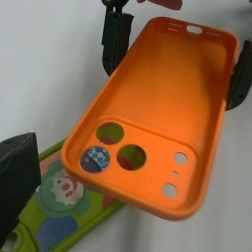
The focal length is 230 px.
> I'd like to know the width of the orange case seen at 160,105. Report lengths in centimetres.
7.7 cm
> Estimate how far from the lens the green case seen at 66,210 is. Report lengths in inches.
6.7 in
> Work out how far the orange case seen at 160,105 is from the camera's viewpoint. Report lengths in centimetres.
15.1 cm
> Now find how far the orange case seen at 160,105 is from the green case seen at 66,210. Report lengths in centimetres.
10.4 cm
